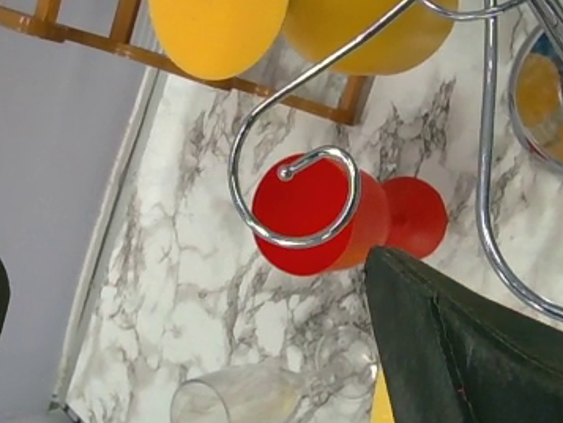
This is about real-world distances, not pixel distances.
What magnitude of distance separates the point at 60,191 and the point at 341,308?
366 mm

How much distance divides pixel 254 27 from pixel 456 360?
0.567 feet

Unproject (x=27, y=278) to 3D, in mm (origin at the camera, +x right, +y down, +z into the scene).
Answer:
(-314, 83, 739)

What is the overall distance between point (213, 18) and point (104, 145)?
21.05 inches

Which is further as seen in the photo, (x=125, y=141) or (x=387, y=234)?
(x=125, y=141)

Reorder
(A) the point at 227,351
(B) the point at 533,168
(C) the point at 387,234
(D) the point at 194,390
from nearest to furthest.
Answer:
1. (D) the point at 194,390
2. (C) the point at 387,234
3. (B) the point at 533,168
4. (A) the point at 227,351

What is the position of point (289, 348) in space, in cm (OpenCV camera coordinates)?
(0.6, 13.4, 62.1)

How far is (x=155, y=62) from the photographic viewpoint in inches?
19.15

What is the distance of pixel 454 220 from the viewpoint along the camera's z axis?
53.3cm

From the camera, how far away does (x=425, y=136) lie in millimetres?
549

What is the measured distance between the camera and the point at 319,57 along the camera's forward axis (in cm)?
32.0

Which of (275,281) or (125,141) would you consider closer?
(275,281)

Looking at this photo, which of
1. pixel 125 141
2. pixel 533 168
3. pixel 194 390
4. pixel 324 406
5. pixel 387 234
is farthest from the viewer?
pixel 125 141

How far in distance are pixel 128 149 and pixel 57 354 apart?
1.008 ft

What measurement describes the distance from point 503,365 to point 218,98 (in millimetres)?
616

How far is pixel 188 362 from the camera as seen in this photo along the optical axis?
0.69 m

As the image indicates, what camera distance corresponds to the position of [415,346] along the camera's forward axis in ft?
0.40

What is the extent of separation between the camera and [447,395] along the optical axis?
106 millimetres

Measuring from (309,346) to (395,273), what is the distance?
490mm

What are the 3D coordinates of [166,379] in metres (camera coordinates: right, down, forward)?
(-0.134, 0.194, 0.714)

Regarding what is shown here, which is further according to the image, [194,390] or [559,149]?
[559,149]

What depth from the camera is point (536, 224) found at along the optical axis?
1.638ft

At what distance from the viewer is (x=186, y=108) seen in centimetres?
70.3
